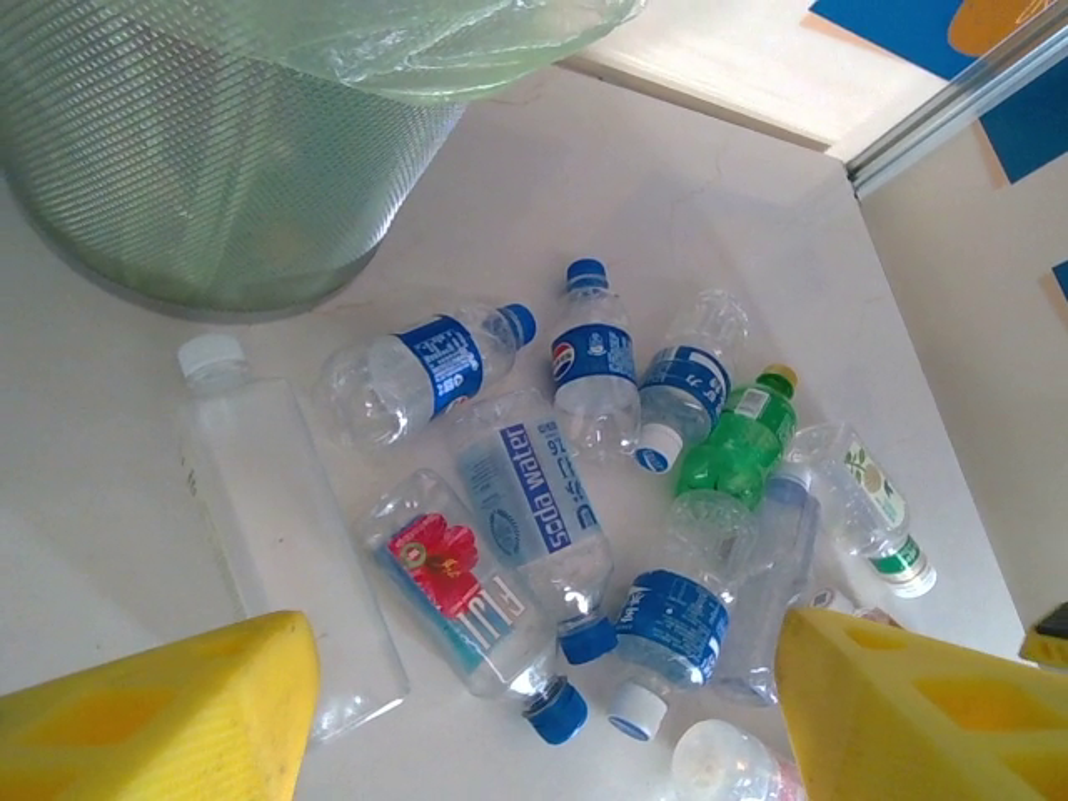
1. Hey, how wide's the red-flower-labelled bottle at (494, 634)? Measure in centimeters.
approximately 5.2 centimeters
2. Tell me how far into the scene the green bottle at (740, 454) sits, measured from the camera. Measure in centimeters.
approximately 47.1 centimeters
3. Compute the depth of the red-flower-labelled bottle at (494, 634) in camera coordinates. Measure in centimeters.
approximately 33.6 centimeters
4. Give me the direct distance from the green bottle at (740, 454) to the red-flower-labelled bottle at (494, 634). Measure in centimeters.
approximately 23.0 centimeters
